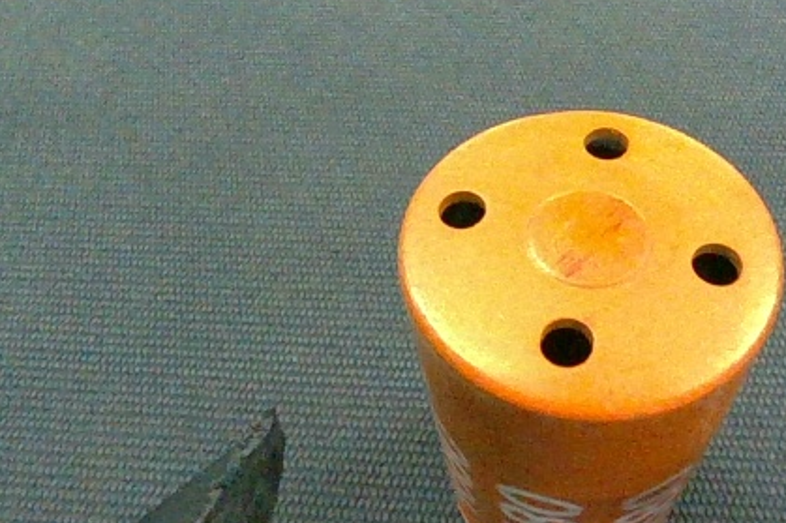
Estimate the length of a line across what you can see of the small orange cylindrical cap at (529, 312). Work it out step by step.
True size ≈ 4.2 cm
Endpoints: (400, 242), (722, 417)
Apparent size = √((722 − 400)² + (417 − 242)²) = 366 px
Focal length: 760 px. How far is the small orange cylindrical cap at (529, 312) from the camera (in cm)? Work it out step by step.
Depth = focal length × true size / apparent size = 760 × 4.2 / 366 = 8.7 cm
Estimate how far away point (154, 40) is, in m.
0.243
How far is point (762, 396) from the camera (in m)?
0.162
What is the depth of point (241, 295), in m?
0.181
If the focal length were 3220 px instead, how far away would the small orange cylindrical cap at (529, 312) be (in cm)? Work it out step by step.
Depth = focal length × true size / apparent size = 3220 × 4.2 / 366 = 37.0 cm
